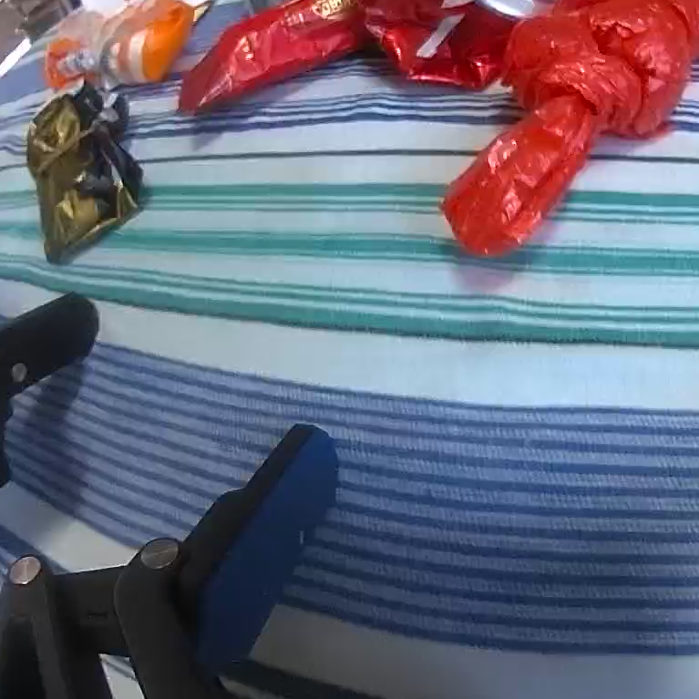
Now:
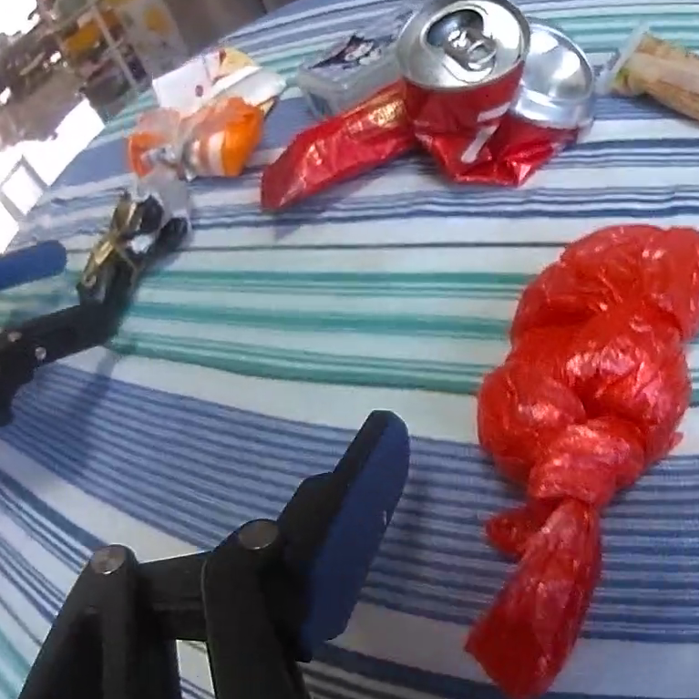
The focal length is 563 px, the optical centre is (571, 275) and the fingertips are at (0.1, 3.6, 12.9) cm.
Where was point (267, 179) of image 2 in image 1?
[189, 78]
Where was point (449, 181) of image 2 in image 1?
[401, 82]
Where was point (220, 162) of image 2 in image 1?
[140, 66]
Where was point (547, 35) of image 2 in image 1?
out of view
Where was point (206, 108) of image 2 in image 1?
[132, 8]
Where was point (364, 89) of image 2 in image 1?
out of view
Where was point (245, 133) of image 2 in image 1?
[171, 33]
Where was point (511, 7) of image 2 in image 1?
out of view
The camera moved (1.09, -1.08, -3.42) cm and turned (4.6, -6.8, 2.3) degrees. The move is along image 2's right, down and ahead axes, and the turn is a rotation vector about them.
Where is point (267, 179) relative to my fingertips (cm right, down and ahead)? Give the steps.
Match in image 1: (189, 78)
Lens distortion: too large to triangulate
Depth by eye ≈ 21.9 cm
Right of the camera ≈ -13.3 cm
Down from the camera ≈ -4.2 cm
Offset = (right, down, depth) - fingertips = (-13.3, -4.2, 21.9) - (0.1, 3.6, 12.9) = (-13.4, -7.8, 9.0) cm
Would closing now pinch that exact spot? no
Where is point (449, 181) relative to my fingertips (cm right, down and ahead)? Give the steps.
Match in image 1: (401, 82)
Lens distortion: too large to triangulate
Depth by eye ≈ 22.6 cm
Right of the camera = (x - centre x) × depth / focal length = (449 - 571) × 22.6 / 563 = -4.9 cm
Down from the camera = (y - centre y) × depth / focal length = (181 - 275) × 22.6 / 563 = -3.8 cm
Offset = (right, down, depth) - fingertips = (-4.9, -3.8, 22.6) - (0.1, 3.6, 12.9) = (-5.0, -7.4, 9.7) cm
Would closing now pinch that exact spot? no
